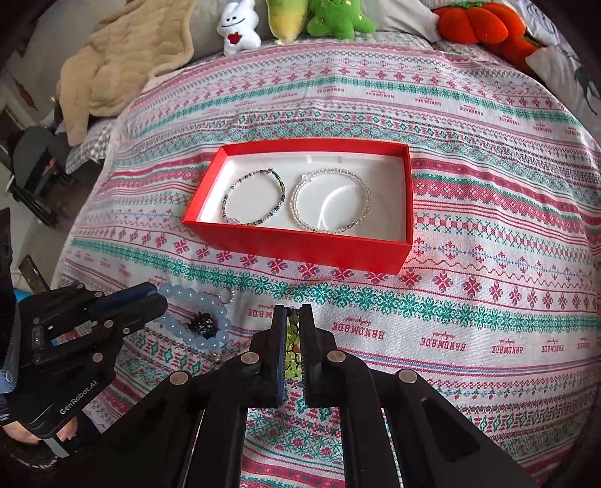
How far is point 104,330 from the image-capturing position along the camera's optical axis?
97mm

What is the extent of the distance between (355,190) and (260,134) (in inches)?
6.35

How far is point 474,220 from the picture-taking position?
6.38 inches

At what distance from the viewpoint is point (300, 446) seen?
0.123m

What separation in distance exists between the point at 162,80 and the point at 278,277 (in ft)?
2.037

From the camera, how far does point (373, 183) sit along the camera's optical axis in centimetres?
17.1

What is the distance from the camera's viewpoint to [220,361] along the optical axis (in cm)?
17.6

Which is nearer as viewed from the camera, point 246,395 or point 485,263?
point 246,395

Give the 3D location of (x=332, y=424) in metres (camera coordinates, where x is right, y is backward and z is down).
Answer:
(0.028, -0.132, 0.124)

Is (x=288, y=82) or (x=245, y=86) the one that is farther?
(x=245, y=86)

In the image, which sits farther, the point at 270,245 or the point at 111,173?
the point at 111,173

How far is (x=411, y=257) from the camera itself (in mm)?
177

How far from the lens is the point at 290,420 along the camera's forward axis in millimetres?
139

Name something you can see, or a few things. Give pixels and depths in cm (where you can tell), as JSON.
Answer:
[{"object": "blue bead bracelet", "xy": [195, 322]}, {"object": "red box", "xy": [300, 247], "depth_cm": 17.0}, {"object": "yellow-green plush", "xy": [287, 18]}, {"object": "patterned bedspread", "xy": [469, 180], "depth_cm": 17.5}, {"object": "white plush", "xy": [238, 26]}, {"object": "green plush", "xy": [340, 18]}]

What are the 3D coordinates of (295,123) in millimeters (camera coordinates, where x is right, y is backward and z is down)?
(1, -249, -158)

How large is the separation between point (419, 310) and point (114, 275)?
0.357m

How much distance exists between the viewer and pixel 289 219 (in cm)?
18.1

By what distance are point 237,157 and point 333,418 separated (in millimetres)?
248
